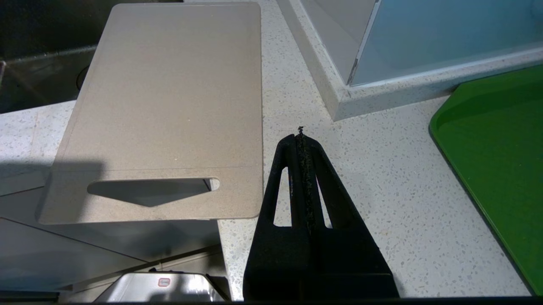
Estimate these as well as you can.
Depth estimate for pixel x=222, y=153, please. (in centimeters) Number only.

33.5

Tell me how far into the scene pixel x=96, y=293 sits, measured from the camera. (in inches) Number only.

43.5

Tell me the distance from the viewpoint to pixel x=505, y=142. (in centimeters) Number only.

34.2

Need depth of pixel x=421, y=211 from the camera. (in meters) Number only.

0.299

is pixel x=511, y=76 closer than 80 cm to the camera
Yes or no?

yes

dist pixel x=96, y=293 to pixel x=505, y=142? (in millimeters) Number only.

1402

